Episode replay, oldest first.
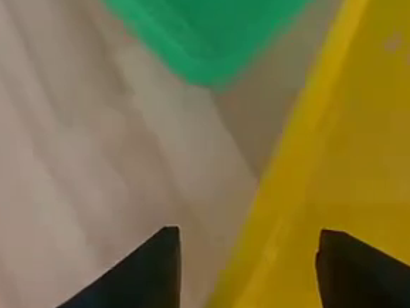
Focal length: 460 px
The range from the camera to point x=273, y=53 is 0.148 m.
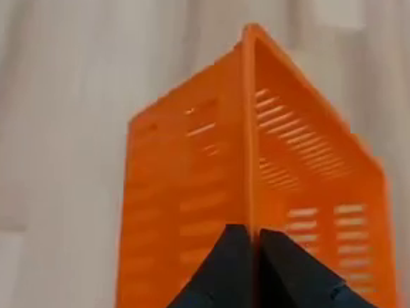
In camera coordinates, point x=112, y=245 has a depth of 0.270 m.
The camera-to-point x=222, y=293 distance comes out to 0.072 m.
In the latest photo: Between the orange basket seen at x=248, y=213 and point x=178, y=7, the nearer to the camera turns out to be the orange basket seen at x=248, y=213.
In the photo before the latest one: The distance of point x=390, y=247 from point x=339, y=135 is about 0.036 m.
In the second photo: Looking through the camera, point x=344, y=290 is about 0.073 m away.
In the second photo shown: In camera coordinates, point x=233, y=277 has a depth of 0.078 m.
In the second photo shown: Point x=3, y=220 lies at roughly 0.271 m from the camera.
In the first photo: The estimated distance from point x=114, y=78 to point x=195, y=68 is 0.027 m.
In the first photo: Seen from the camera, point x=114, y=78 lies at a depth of 0.152 m.
